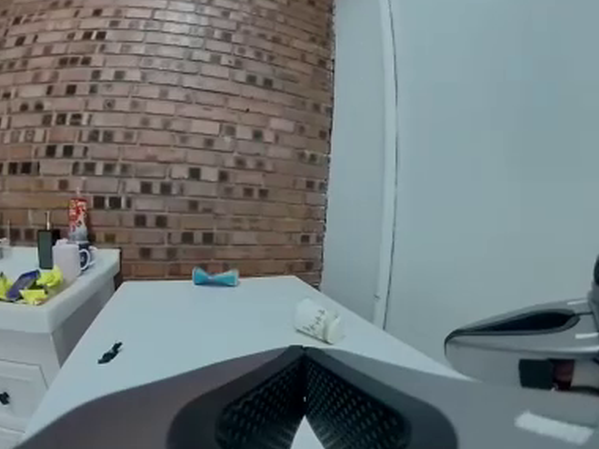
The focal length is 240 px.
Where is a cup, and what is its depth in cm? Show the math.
Pixel: (320, 323)
Endpoints: (295, 310), (338, 332)
Apparent size = √((338 - 295)² + (332 - 310)²) = 48 px
Physical size ≈ 9.4 cm
Depth = focal length × physical size / apparent size = 240 × 9.4 / 48 = 47.0 cm
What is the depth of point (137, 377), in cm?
26.8
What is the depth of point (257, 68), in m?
0.872
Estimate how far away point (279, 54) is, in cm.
90.4
